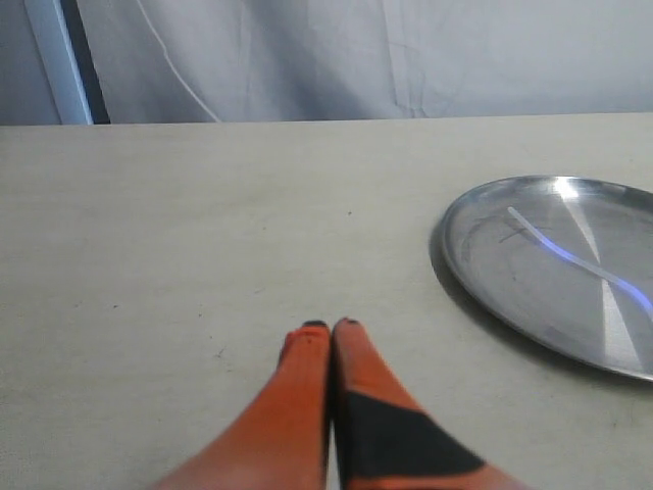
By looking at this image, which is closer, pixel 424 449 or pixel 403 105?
pixel 424 449

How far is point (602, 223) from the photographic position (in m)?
0.46

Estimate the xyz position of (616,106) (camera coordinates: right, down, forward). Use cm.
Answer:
(43.9, -17.4, 76.4)

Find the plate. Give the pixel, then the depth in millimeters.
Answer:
[479, 275], 397 millimeters

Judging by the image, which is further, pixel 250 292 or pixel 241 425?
pixel 250 292

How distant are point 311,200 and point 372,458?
0.45 metres

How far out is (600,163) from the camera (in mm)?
590

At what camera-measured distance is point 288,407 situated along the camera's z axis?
79 millimetres

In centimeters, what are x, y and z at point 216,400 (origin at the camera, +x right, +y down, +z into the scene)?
(-6.5, 10.8, 30.5)

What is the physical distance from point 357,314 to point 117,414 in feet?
0.55

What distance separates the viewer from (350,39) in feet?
2.24

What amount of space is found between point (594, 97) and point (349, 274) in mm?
562

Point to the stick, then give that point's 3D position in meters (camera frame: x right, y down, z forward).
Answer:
(571, 257), at (0.204, 0.029, 0.418)

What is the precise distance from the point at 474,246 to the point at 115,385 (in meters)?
0.29

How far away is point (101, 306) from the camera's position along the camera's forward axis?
1.219ft

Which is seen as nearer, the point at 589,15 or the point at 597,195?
the point at 597,195

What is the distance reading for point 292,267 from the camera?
0.41m

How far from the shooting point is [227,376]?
12.63 inches

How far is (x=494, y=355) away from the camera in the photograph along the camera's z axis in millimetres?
337
